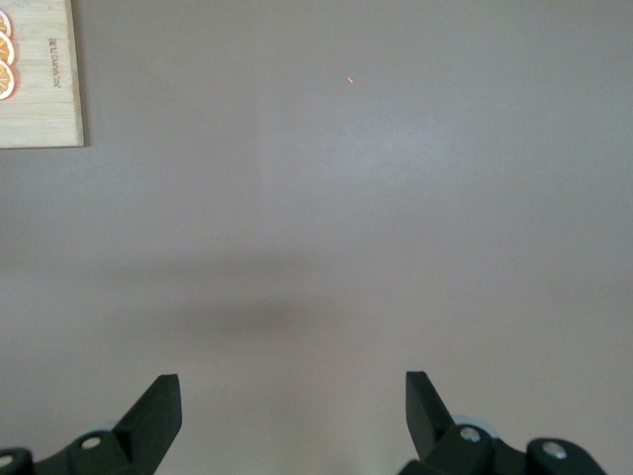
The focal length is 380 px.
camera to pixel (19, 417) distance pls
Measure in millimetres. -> 644 mm
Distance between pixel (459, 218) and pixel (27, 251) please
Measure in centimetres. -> 69.3 cm
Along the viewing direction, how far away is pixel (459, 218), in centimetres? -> 60.1 cm
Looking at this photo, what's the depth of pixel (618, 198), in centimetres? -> 59.5 cm
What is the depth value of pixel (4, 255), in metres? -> 0.612 m
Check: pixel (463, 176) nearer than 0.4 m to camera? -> No
